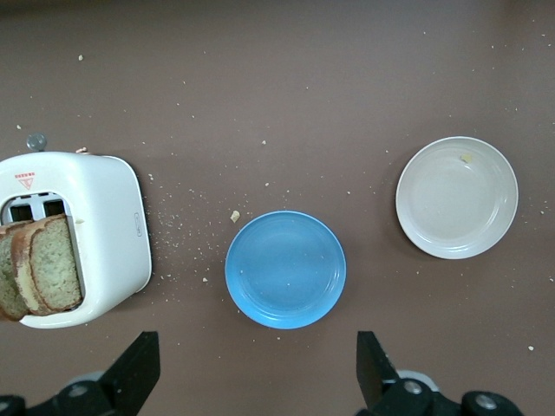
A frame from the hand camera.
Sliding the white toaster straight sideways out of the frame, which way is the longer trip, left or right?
right
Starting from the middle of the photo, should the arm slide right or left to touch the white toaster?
left
